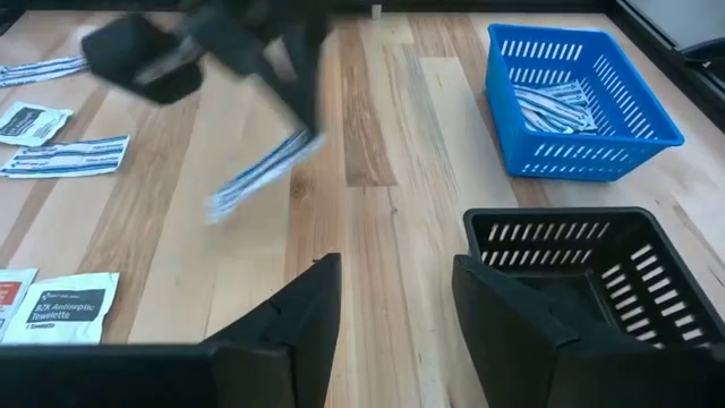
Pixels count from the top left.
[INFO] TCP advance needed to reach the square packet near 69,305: 0.09 metres
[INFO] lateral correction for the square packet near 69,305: left
